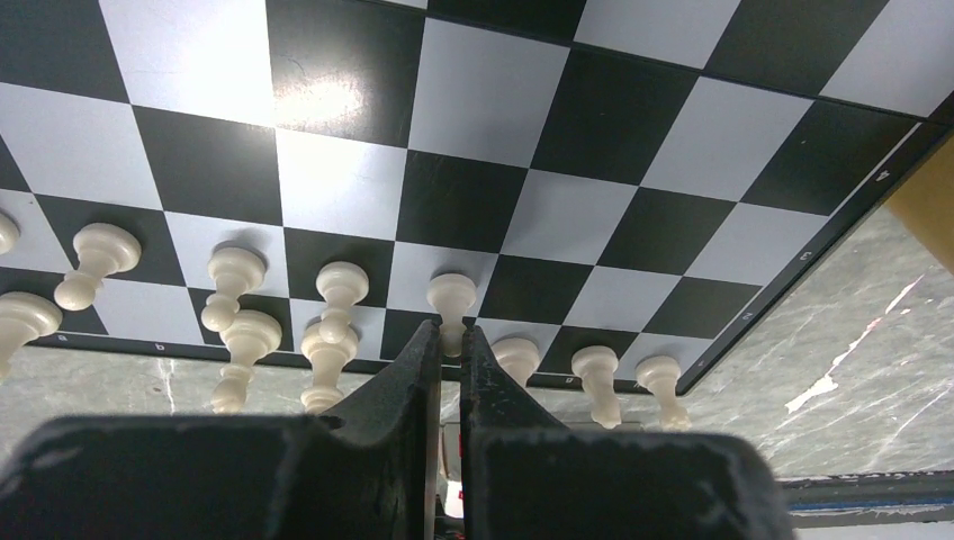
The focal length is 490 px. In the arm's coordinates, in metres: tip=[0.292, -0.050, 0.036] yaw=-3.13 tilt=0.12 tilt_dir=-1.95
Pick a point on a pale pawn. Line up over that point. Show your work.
Pale pawn: at (107, 248)
Going straight down, the gripper lands at: (455, 305)
Error right in the picture ≈ -0.096 m
Error up in the picture ≈ 0.029 m
Picture right, in the arm's axes = (cos(yaw), sin(yaw)) = (cos(-3.13), sin(-3.13)) = (-1.000, -0.012)
Picture up, in the arm's axes = (-sin(yaw), cos(yaw)) = (0.012, -1.000)
Move = error right × picture right + error up × picture up = -0.096 × (-1.000, -0.012) + 0.029 × (0.012, -1.000) = (0.096, -0.028) m
New position = tip + move = (0.292, -0.050) + (0.096, -0.028) = (0.388, -0.078) m
Length of the move = √(0.096² + (-0.028)²) = 0.100 m
Lined up already (within 0.02 m)? 0.100 ≥ 0.02, so no
